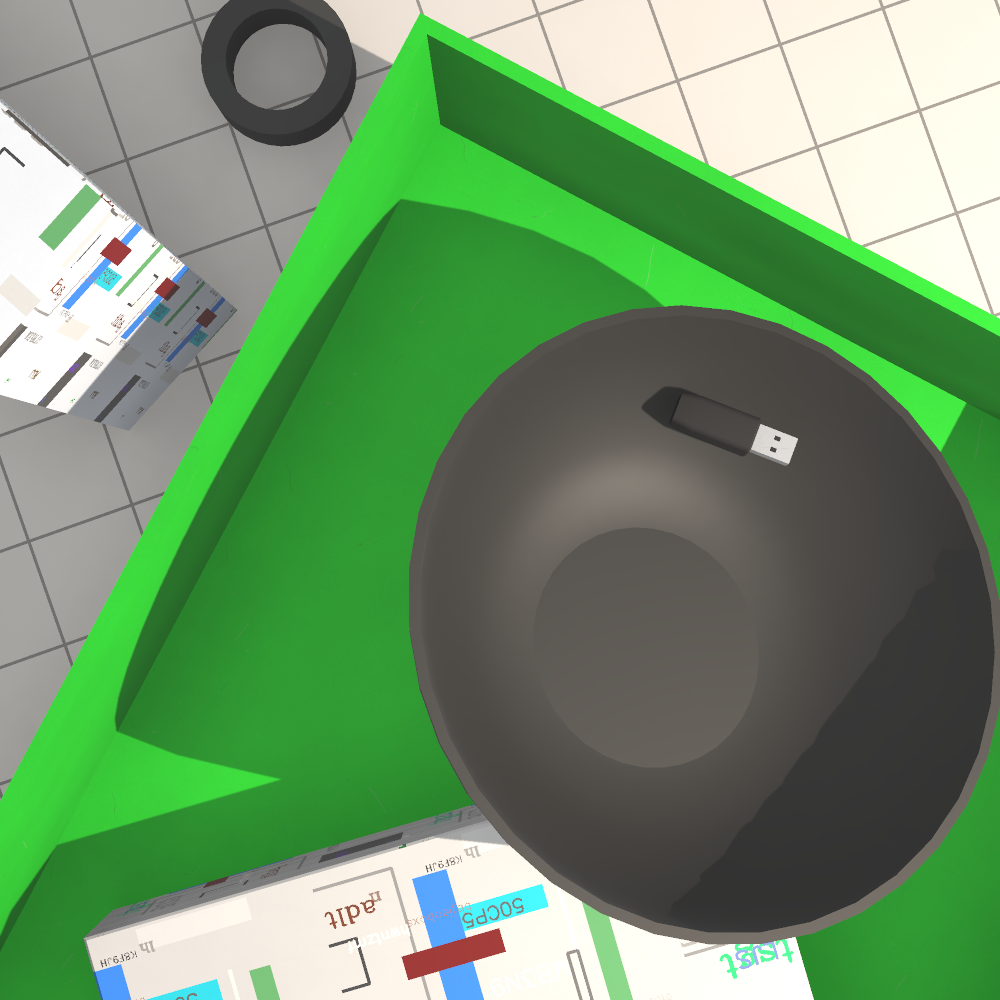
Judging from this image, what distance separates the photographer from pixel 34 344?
47.3cm

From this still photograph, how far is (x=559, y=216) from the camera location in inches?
25.44

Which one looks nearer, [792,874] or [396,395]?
[792,874]

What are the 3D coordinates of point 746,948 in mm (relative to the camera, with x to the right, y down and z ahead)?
(73, 133, 595)

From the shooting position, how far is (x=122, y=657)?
1.882ft

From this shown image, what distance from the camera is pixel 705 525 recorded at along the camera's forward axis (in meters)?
0.607

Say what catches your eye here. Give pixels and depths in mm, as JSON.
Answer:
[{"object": "plug", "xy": [730, 429], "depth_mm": 580}]

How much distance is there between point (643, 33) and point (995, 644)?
8.98 inches

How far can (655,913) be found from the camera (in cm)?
53.1

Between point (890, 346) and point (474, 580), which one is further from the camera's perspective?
point (890, 346)

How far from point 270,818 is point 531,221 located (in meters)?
0.209

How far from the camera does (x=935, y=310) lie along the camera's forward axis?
0.538 metres

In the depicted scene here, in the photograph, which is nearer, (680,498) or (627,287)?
(680,498)

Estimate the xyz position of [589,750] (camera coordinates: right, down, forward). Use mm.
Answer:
(26, 72, 578)

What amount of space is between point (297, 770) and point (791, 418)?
193 mm

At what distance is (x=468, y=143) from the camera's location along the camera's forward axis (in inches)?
25.45

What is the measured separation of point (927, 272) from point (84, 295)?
29.3cm

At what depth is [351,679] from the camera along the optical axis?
643 millimetres
